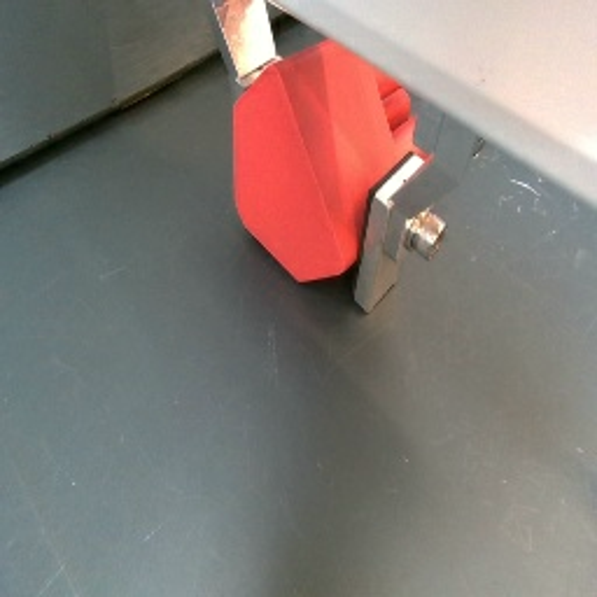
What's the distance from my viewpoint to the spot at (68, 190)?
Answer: 16.5 centimetres
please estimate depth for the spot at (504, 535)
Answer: 9.9 centimetres
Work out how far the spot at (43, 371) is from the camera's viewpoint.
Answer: 11.9 centimetres
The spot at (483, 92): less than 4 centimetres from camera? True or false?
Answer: false
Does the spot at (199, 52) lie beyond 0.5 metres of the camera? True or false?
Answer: false
